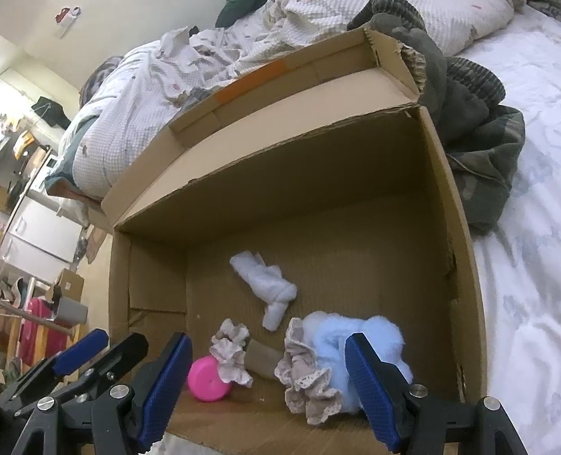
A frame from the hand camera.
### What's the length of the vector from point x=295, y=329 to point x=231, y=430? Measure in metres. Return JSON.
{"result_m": 0.089}

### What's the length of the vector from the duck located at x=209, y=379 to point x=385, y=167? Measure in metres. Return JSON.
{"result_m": 0.235}

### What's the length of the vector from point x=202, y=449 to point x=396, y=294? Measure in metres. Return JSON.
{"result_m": 0.248}

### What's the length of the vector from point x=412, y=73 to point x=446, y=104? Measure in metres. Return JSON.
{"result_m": 0.084}

